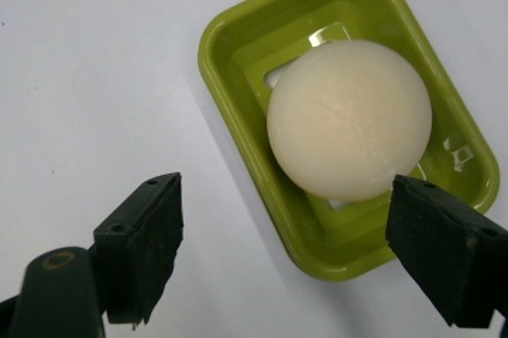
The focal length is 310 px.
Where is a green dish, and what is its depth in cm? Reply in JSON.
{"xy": [239, 106], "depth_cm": 13.8}
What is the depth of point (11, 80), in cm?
18.2
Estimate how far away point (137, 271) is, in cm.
6.5
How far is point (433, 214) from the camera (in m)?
0.073
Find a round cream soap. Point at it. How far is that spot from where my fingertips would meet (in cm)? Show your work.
Where the fingertips would meet: at (279, 186), depth ≈ 11.2 cm
Round cream soap: at (347, 119), depth ≈ 11.9 cm
Forward = object depth - fingertip depth = 11.9 - 11.2 = 0.7 cm
Right of the fingertips ≈ 2.7 cm
Down from the fingertips ≈ -2.6 cm
Distance = √(forward² + right² + down²) = √(0.7² + 2.7² + (-2.6)²) = 3.8 cm
